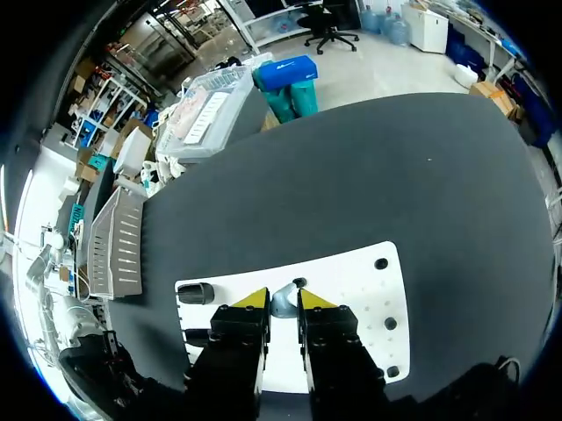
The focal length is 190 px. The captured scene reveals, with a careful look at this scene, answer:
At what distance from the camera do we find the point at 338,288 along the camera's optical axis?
165mm

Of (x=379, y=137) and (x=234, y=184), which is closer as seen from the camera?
(x=379, y=137)

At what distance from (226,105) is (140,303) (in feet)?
1.742

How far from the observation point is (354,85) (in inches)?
44.82

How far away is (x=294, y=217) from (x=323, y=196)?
0.129 feet

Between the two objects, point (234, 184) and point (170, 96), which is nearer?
point (234, 184)

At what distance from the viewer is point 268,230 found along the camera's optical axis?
21.4 cm

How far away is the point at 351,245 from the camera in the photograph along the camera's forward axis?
17.8 cm

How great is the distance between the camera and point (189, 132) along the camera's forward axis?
0.562 meters

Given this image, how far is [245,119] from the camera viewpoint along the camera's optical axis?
52.4 centimetres

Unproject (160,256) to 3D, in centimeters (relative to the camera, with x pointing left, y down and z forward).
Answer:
(22.8, 6.7, 27.9)

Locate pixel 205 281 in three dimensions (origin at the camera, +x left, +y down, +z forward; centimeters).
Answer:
(10.5, 8.1, 22.1)

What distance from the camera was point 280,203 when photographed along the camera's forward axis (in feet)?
0.712

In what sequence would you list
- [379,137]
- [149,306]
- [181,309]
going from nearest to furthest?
[379,137]
[181,309]
[149,306]

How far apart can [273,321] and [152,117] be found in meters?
3.255

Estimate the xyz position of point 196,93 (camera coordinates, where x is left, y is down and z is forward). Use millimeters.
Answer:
(343, -492, 532)

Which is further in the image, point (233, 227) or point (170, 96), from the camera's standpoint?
point (170, 96)

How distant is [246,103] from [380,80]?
134.9 centimetres

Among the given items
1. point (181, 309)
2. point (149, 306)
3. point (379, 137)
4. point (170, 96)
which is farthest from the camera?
point (170, 96)

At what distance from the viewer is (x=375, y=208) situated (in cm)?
17.7

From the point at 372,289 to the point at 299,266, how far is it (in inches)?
3.07

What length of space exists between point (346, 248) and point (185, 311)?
0.238m

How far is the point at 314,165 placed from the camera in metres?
0.214
